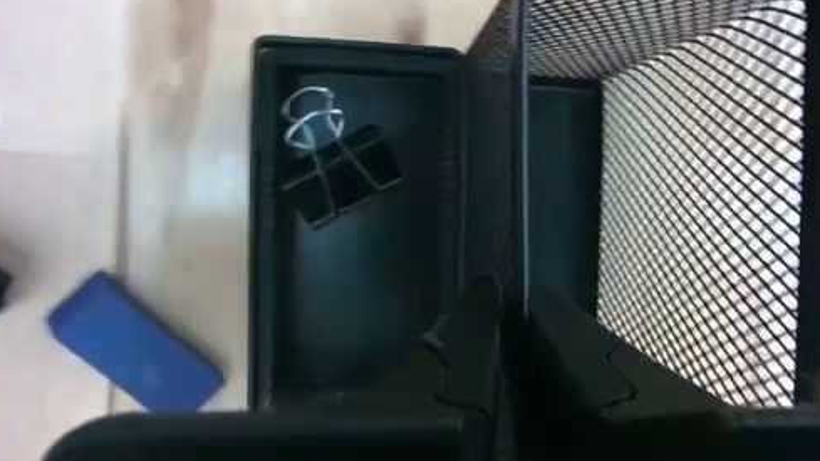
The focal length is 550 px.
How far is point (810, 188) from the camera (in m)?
0.106
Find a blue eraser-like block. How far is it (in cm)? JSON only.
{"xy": [101, 322], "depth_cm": 15.5}
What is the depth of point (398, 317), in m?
0.179
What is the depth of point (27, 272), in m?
0.155
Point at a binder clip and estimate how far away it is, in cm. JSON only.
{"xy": [342, 170], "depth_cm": 17.0}
